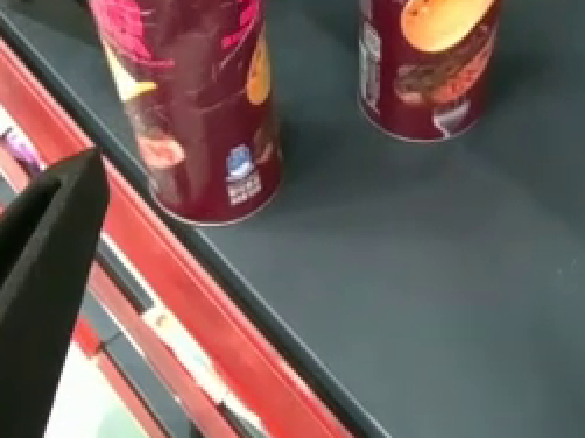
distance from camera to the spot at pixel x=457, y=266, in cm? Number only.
32.9
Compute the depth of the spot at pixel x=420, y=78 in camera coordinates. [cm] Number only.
33.9
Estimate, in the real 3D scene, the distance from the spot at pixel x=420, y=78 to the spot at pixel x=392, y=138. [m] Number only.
0.040
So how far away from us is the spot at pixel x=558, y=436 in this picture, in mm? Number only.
285
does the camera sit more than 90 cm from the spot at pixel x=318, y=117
No.
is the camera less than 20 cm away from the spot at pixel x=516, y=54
No.
